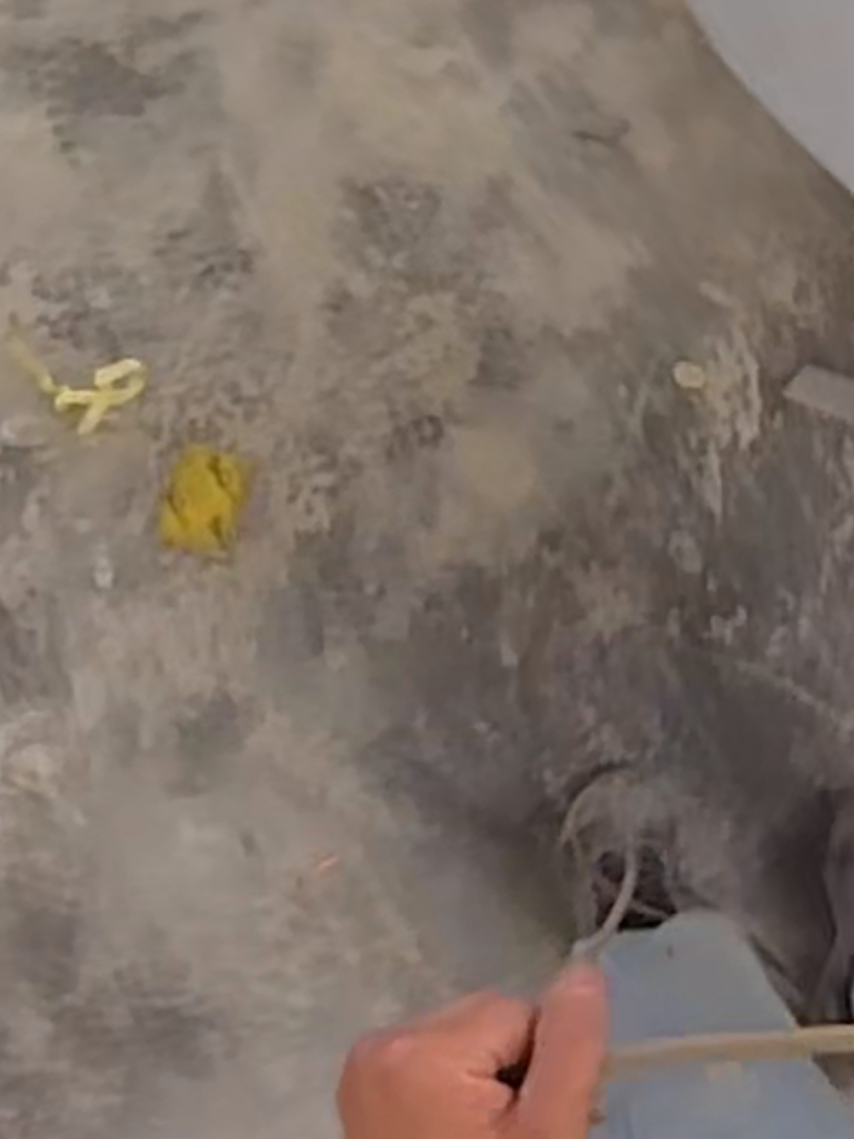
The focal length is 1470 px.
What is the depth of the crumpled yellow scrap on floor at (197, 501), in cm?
142.0
